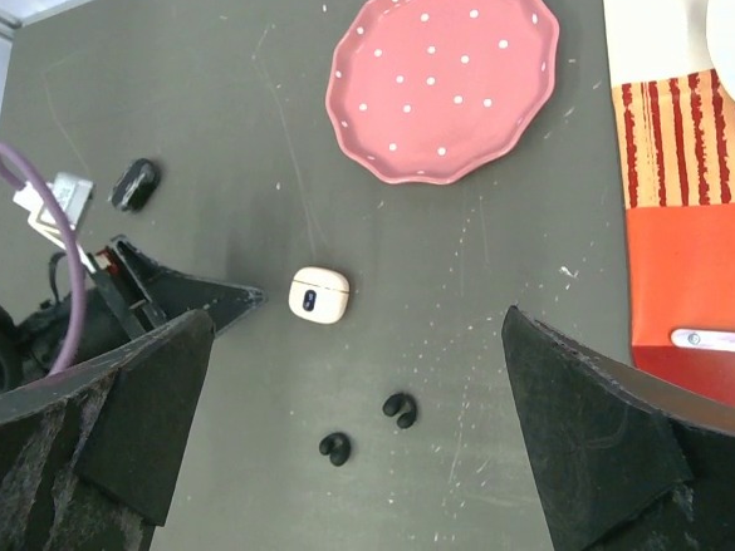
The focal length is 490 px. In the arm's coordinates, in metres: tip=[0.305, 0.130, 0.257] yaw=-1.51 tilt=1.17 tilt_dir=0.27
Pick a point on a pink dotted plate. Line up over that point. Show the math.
Pink dotted plate: at (446, 60)
Where the gripper would land: (504, 353)
Offset right in the image ≈ -0.027 m
Offset up in the image ≈ 0.241 m
Image right, in the arm's axes = (cos(yaw), sin(yaw)) = (cos(-1.51), sin(-1.51)) = (0.061, -0.998)
Image up, in the arm's axes = (-sin(yaw), cos(yaw)) = (0.998, 0.061)
Move = offset right × image right + offset up × image up = -0.027 × (0.061, -0.998) + 0.241 × (0.998, 0.061) = (0.239, 0.042) m
Target = tip + move = (0.305, 0.130) + (0.239, 0.042) = (0.544, 0.172) m
Distance to move = √(0.239² + 0.042²) = 0.243 m
Lined up before the move (within 0.02 m)? 0.243 ≥ 0.02, so no
